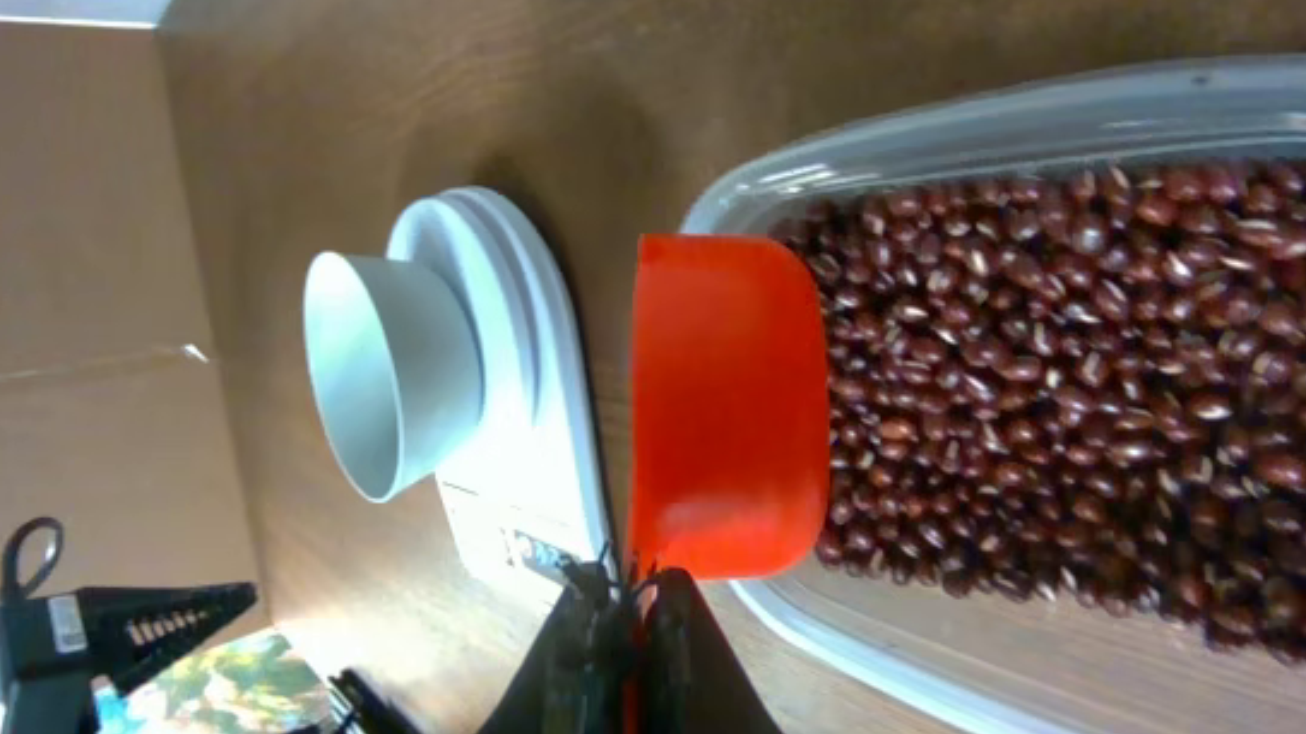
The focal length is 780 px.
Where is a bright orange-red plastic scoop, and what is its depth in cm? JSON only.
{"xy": [729, 364], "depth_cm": 11.7}
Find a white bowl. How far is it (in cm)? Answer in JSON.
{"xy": [388, 328], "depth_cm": 32.8}
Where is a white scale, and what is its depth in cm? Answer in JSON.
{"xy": [520, 487], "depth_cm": 39.1}
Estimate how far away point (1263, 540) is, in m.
0.143
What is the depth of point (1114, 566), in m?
0.160
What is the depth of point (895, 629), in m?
0.181
